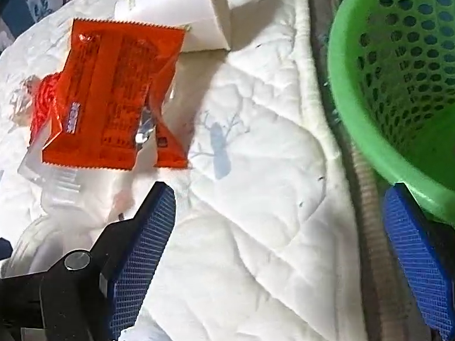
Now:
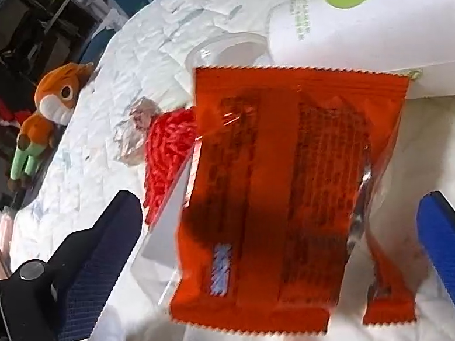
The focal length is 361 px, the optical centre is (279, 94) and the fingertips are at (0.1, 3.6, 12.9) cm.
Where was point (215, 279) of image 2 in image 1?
[69, 123]
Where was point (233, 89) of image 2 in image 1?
[90, 28]
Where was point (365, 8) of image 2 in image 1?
out of view
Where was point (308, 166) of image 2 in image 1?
[123, 66]
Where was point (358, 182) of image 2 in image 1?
[150, 78]
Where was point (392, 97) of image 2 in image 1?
[174, 40]
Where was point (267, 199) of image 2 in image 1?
[100, 82]
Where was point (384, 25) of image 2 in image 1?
[171, 1]
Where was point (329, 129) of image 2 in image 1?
[136, 49]
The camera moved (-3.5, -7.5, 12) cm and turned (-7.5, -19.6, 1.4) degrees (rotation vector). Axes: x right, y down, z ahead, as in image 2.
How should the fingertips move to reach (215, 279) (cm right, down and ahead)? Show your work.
Same point in image 1: (69, 123)
Lens distortion: large, but it has little effect on this depth
With the camera's turn undone = (69, 123) rotated by (7.5, 19.6, -1.4) degrees = (212, 78)
Shift in y = 78 - 279 = -201 px
Pixels from centre = 78 - 94 = -16 px
Depth = (focal length · move down - pixels from centre · move ahead) / shift = (361 · (-7.5) - (-16) · 12) / (-201) = (-2707.5 - (-192)) / (-201) = -2515.5 / (-201) = 12.5 cm
Right of the camera ≈ -2.5 cm
Down from the camera ≈ 7.2 cm
From the fingertips = (right, down, depth) - fingertips = (-2.5, 7.2, 12.5) - (0.1, 3.6, 12.9) = (-2.6, 3.6, -0.4) cm
Between the fingers? no
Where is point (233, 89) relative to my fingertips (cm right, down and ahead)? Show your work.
Same point in image 1: (90, 28)
Lens distortion: too large to triangulate
Depth ≈ 13.2 cm
Right of the camera = (x - centre x) · depth / focal length = (233 - 279) · 13.2 / 361 = -1.7 cm
Down from the camera = (y - centre y) · depth / focal length = (89 - 94) · 13.2 / 361 = -0.2 cm
From the fingertips = (right, down, depth) - fingertips = (-1.7, -0.2, 13.2) - (0.1, 3.6, 12.9) = (-1.8, -3.8, 0.3) cm
Between the fingers? no
